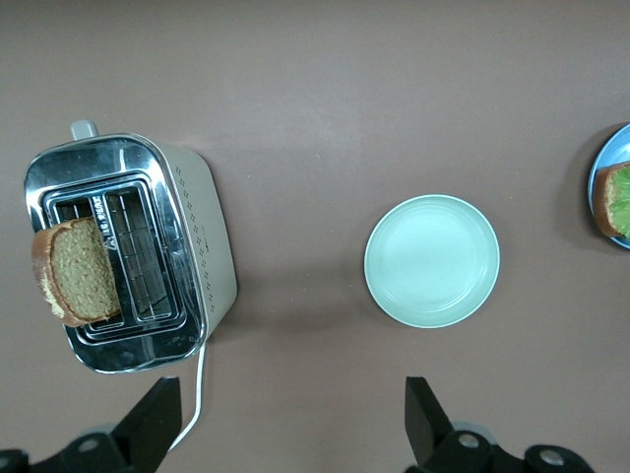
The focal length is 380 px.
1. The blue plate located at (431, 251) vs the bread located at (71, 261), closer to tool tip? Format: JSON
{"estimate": "bread"}
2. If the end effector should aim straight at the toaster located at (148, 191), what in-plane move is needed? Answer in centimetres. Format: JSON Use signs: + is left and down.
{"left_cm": 16, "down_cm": -9}
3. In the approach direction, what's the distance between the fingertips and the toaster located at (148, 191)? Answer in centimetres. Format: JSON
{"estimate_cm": 23}
